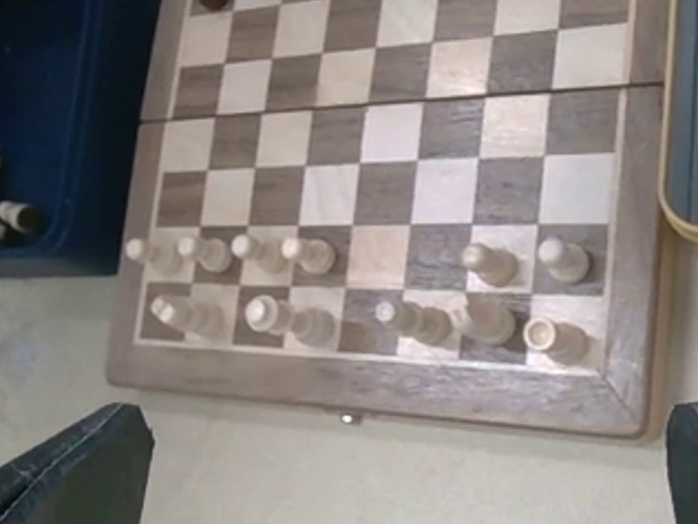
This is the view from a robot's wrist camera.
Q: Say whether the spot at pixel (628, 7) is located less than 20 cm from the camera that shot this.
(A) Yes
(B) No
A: B
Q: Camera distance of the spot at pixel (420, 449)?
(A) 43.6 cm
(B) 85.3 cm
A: A
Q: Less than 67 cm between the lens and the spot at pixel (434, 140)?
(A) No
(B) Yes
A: B
